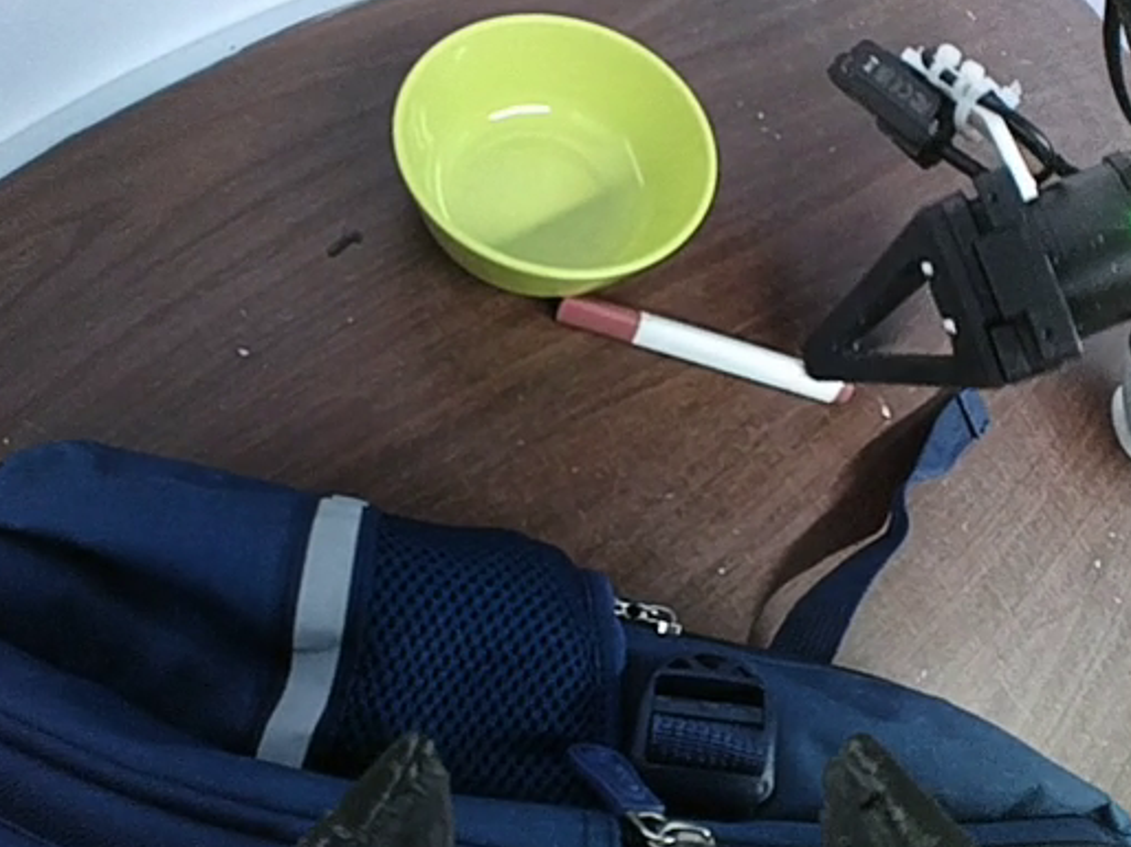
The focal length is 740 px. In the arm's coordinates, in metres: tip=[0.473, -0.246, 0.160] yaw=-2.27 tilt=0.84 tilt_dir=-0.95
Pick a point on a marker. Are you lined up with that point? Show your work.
Marker: pixel (703, 353)
Going straight down, the gripper lands at: (554, 735)
Error right in the image: about 0.065 m
Error up in the image: about 0.133 m
Image right, in the arm's axes = (cos(yaw), sin(yaw)) = (cos(-2.27), sin(-2.27)) = (-0.644, -0.765)
Image up, in the arm's axes = (-sin(yaw), cos(yaw)) = (0.765, -0.644)
Move = error right * image right + error up * image up = 0.065 * (-0.644, -0.765) + 0.133 * (0.765, -0.644) = (0.060, -0.135) m
Goal = tip + move = (0.473, -0.246) + (0.060, -0.135) = (0.533, -0.381) m
Length of the move = sqrt(0.060^2 + (-0.135)^2) = 0.148 m
Lined up (within 0.02 m)? 0.148 >= 0.02, so no
